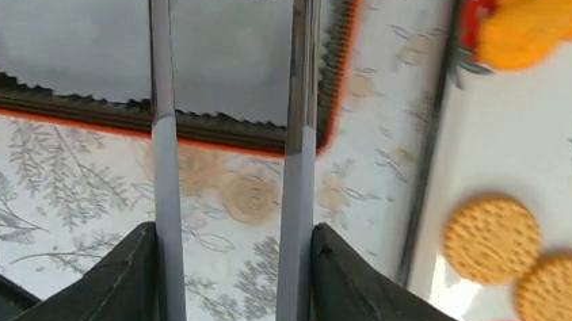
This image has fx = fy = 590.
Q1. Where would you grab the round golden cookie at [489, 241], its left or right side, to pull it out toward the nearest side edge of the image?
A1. right

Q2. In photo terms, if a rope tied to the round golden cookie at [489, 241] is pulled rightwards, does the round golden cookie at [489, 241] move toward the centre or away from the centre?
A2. away from the centre

